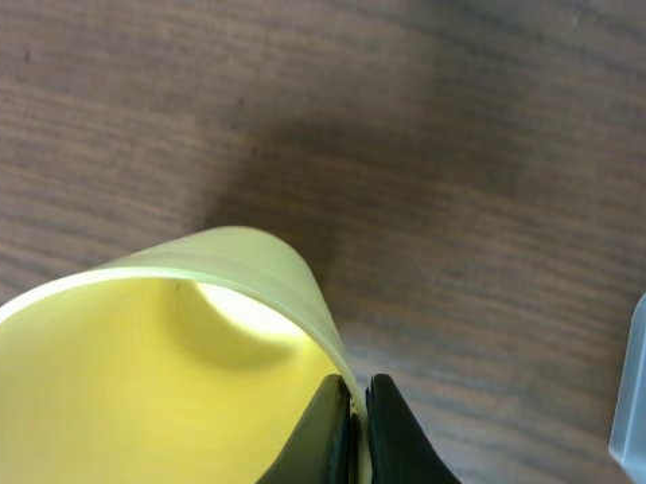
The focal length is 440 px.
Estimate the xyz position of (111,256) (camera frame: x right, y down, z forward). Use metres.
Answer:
(-0.081, 0.005, 0.172)

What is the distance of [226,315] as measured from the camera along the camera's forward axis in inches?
6.39

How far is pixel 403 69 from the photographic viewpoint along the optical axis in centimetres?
16.4

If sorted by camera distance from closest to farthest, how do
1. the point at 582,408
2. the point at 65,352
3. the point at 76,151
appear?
the point at 65,352 → the point at 582,408 → the point at 76,151

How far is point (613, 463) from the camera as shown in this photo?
0.496 ft

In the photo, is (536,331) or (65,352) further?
(536,331)

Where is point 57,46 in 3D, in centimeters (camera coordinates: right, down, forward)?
(-10.5, -7.7, 17.7)

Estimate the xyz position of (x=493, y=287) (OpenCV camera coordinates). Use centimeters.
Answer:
(6.3, 1.7, 15.8)

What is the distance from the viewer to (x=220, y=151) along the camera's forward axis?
170 mm

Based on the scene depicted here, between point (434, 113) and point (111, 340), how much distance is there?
13.1 cm

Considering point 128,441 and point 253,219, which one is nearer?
point 128,441

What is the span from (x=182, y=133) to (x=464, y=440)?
0.514 feet

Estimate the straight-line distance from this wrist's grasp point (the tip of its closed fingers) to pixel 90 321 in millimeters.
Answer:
68

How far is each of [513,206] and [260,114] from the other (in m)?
0.101

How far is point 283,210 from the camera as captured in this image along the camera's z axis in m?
0.166

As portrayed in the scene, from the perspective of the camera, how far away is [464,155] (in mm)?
160

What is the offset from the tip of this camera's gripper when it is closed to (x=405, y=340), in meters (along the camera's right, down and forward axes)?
(0.026, 0.003, 0.065)

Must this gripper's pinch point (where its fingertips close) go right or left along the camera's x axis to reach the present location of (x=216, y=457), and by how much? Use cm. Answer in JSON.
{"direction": "left", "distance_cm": 3.5}

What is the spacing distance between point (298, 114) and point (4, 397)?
0.403 ft

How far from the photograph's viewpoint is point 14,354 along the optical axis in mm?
92

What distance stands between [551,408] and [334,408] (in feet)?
0.384

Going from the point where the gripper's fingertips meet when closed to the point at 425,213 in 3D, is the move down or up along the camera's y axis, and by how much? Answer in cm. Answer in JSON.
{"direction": "up", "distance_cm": 4.5}

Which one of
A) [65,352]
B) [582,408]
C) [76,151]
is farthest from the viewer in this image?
[76,151]

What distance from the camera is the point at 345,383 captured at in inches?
3.38

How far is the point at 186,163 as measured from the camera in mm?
171

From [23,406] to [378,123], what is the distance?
13.5 centimetres
